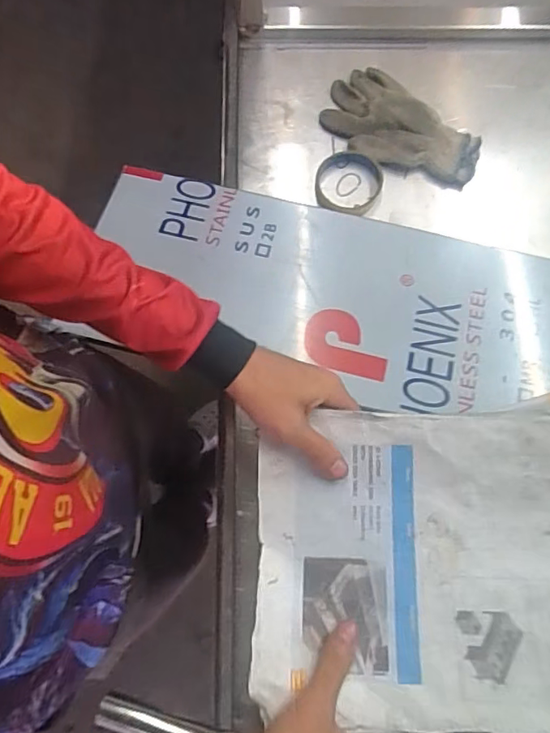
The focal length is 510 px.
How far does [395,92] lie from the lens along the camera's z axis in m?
0.60

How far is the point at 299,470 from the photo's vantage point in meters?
0.44

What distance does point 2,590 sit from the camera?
0.844 ft

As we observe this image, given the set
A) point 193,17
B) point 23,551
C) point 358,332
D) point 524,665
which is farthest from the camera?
point 193,17

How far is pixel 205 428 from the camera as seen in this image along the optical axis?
4.337 feet

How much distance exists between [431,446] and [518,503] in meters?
0.08

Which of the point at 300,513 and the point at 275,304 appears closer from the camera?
the point at 300,513

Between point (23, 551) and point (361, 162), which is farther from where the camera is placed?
point (361, 162)

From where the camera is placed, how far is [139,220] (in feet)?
1.93

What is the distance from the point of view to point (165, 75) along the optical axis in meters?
1.81

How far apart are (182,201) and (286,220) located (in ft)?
0.42

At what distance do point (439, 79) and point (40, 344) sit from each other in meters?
0.59

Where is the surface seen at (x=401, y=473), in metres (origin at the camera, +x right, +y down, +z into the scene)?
(0.105, 0.083, 0.428)

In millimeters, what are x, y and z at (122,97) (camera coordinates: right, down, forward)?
(-600, -1068, 1911)

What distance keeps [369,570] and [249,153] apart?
477 millimetres

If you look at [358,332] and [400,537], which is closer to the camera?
[400,537]

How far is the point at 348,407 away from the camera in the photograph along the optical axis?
42.8cm

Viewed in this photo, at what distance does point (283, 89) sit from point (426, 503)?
53.3 centimetres

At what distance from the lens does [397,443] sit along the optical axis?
16.71 inches

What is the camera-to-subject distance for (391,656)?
40.8 centimetres

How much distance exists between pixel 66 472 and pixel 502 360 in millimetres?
429

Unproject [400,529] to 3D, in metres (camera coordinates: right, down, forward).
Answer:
(0.102, 0.126, 0.428)

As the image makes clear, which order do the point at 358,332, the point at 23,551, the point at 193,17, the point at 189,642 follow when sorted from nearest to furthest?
the point at 23,551
the point at 358,332
the point at 189,642
the point at 193,17
